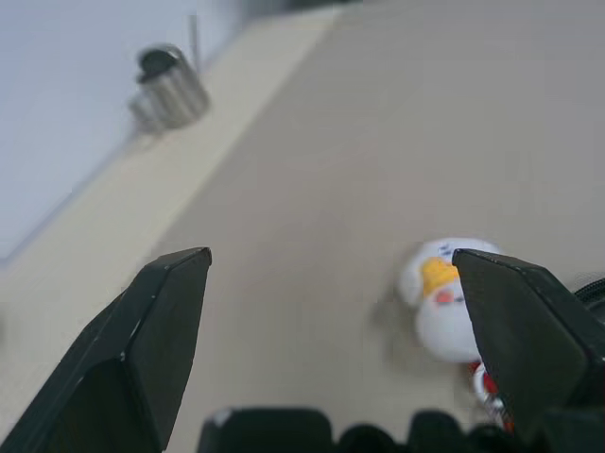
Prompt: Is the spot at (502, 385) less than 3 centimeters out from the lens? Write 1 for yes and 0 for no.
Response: 0

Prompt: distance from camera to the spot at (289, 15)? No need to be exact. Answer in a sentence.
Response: The distance between the camera and the spot at (289, 15) comes out to 75 centimeters.

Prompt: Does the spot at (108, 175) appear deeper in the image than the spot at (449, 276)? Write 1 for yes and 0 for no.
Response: 1

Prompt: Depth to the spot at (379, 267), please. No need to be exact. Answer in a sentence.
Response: The z-distance from the camera to the spot at (379, 267) is 27 centimeters.

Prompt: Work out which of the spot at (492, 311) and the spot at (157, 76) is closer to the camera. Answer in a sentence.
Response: Of the spot at (492, 311) and the spot at (157, 76), the shallower in depth is the spot at (492, 311).

